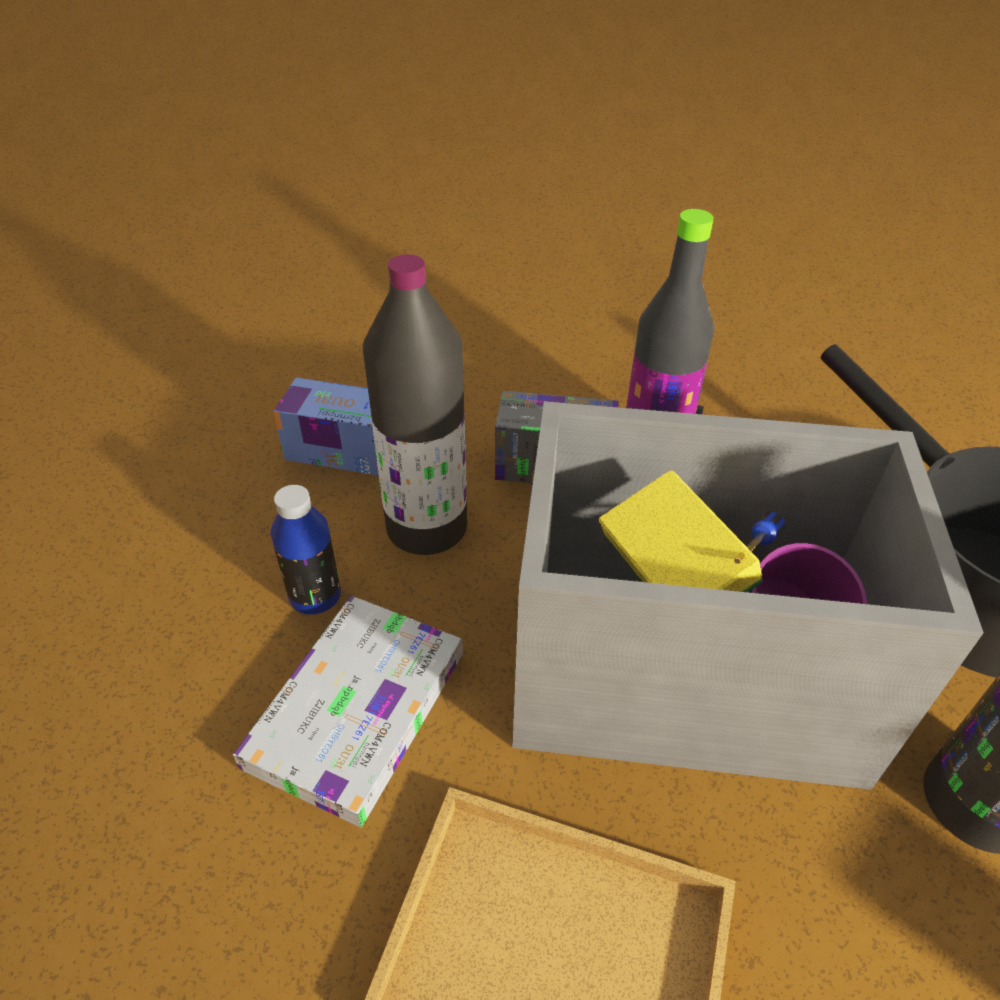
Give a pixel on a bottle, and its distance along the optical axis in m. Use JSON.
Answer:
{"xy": [304, 552], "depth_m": 0.746}

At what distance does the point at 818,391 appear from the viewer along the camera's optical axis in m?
1.07

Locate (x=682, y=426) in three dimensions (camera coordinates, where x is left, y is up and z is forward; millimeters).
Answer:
(-150, 60, 679)

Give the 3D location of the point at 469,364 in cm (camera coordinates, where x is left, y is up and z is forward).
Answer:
(4.1, 18.0, 110.2)

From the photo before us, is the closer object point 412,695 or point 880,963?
point 880,963

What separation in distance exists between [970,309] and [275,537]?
105.1cm

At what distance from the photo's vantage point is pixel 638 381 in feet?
2.85

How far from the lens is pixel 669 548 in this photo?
62.8 cm

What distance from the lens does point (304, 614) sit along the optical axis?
809 millimetres

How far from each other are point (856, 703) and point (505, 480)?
0.46 meters

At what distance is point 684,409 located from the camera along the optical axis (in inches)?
34.48

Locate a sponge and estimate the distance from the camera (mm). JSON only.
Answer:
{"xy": [678, 539], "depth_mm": 629}

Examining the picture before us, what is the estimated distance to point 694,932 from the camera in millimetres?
605

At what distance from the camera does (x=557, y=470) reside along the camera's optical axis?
73.0 centimetres

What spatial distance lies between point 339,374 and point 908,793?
791 mm

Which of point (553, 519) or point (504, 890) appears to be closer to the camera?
point (504, 890)

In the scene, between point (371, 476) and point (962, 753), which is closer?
point (962, 753)

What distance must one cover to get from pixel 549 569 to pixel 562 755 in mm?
191

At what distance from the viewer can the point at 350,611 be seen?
779 millimetres
